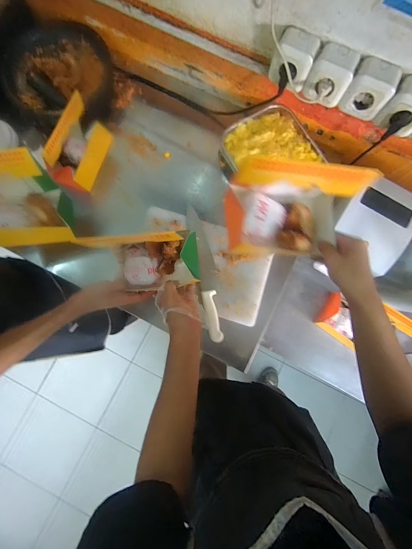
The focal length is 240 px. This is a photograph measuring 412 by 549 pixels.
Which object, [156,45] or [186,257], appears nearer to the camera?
[186,257]

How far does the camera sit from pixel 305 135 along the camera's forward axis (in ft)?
1.998

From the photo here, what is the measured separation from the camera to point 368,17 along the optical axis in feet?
1.323

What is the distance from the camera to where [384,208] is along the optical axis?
0.568m

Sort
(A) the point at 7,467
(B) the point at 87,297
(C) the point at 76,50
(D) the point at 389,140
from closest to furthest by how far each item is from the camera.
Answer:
1. (B) the point at 87,297
2. (D) the point at 389,140
3. (C) the point at 76,50
4. (A) the point at 7,467

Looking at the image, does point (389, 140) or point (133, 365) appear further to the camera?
point (133, 365)

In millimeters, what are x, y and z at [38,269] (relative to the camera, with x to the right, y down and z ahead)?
(-442, -13, 626)

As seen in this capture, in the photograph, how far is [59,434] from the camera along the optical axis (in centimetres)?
131.4

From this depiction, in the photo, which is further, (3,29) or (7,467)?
(7,467)

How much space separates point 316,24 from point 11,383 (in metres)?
1.822

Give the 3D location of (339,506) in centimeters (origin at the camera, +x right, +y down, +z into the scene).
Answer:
(18.9, 32.9, 33.6)

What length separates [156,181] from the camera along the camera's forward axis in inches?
25.94

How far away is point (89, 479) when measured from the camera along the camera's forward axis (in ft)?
4.123

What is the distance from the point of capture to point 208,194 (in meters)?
0.652

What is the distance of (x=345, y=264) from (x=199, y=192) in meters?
0.415

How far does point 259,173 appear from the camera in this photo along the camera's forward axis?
316 millimetres

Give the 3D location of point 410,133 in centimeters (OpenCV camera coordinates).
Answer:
(42.1, -29.2, 49.0)

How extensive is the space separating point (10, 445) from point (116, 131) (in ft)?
5.446

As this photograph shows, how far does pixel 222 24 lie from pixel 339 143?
0.394m

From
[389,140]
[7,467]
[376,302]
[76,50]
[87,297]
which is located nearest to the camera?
[376,302]

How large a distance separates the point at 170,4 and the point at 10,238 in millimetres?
629

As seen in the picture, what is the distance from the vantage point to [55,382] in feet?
4.364

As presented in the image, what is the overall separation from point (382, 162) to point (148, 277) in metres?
0.678
